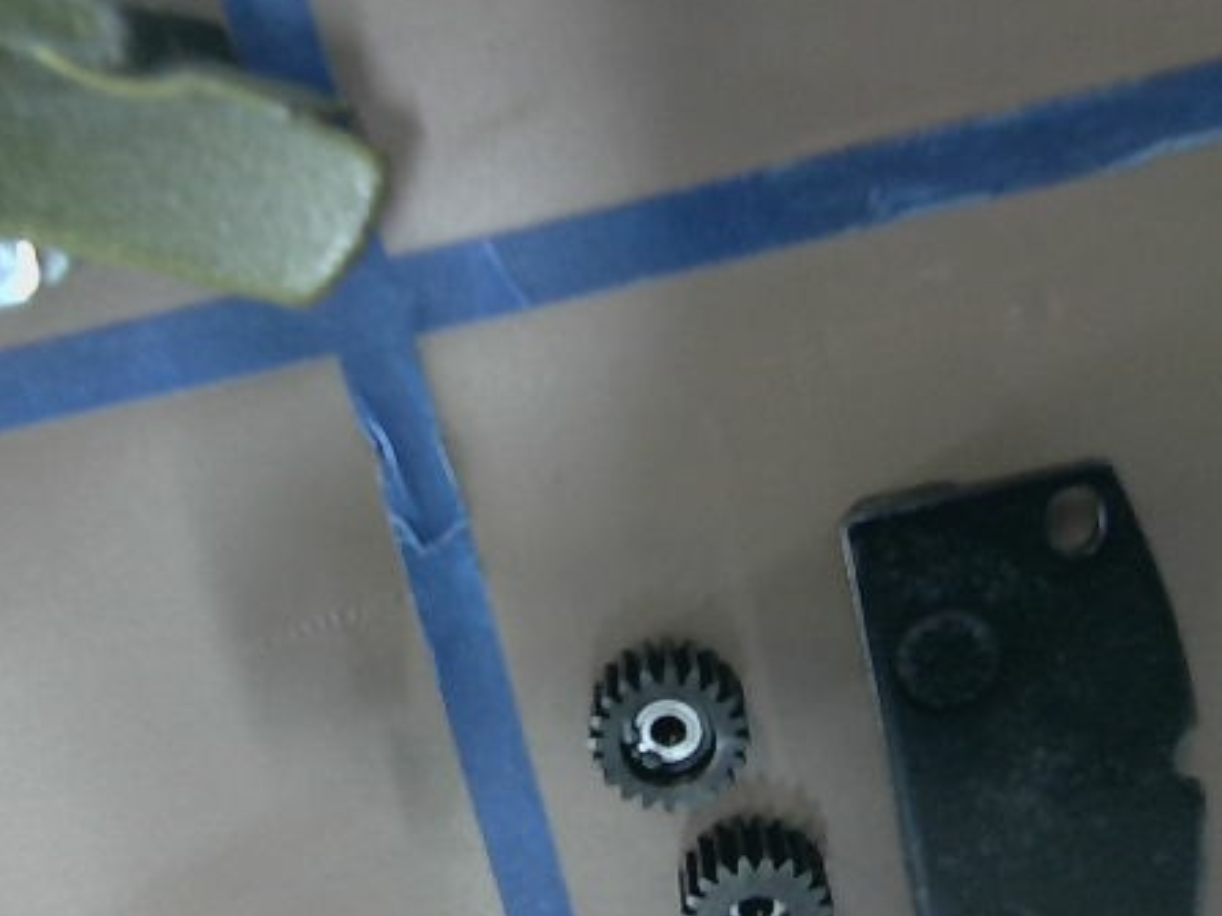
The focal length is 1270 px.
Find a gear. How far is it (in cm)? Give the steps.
Pixel: (758, 909)
Edge pixels: (680, 904), (830, 892)
Apparent span = sqrt((830 - 680)**2 + (904 - 892)**2) = 150 px
Real span ~ 2.1 cm
Distance from the camera = focal length * real span / apparent span = 1270 * 2.1 / 150 = 17.8 cm
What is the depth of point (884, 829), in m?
0.19
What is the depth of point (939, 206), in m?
0.16
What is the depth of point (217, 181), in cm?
13.5
